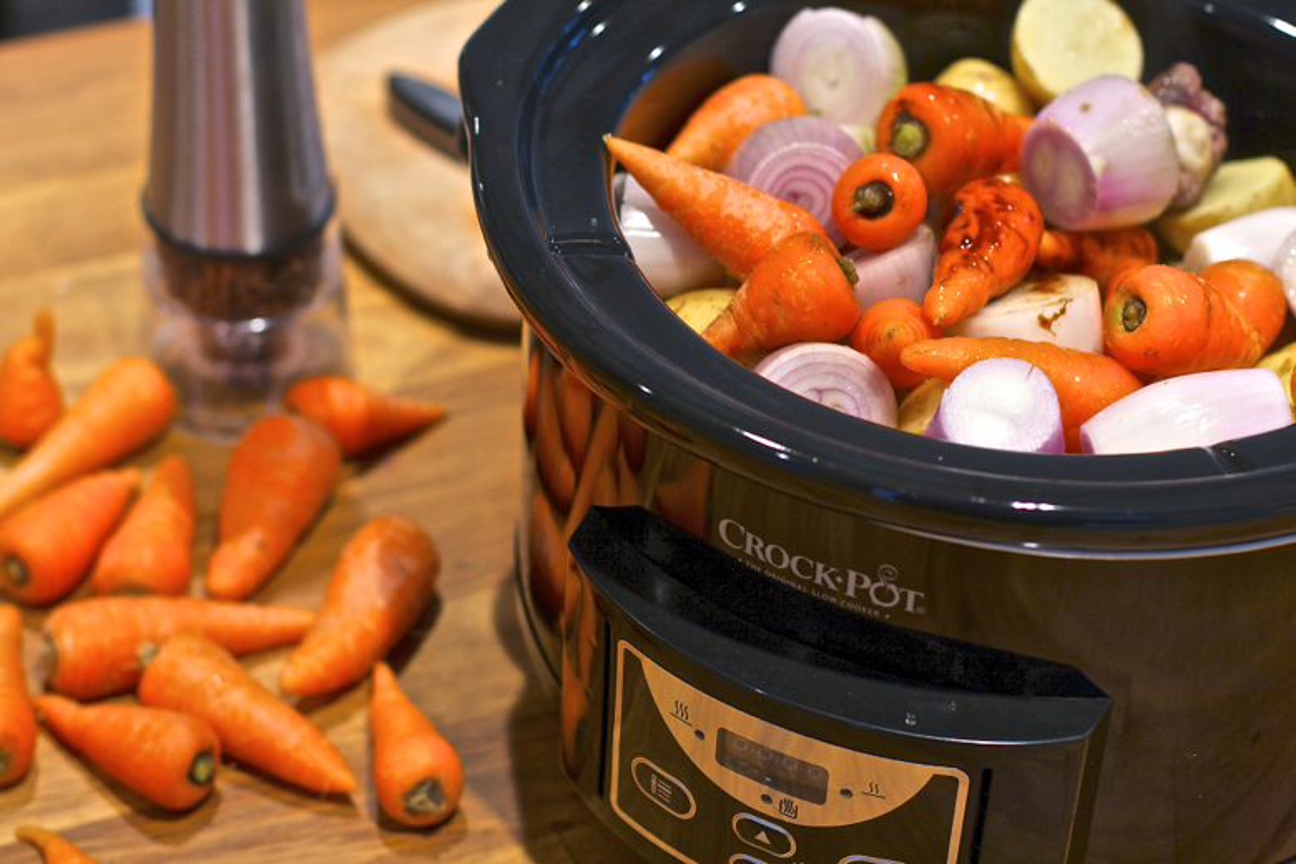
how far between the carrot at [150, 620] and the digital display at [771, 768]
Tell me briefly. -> 0.282 m
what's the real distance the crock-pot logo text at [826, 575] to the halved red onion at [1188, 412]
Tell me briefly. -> approx 0.118 m
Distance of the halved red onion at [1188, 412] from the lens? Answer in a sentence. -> The camera is 0.593 m from the halved red onion at [1188, 412].
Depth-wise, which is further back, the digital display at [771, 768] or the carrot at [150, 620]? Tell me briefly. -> Probably the carrot.
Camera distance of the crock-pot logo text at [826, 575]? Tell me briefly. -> Looks like 0.566 m.
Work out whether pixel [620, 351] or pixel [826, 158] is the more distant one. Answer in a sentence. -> The more distant is pixel [826, 158].
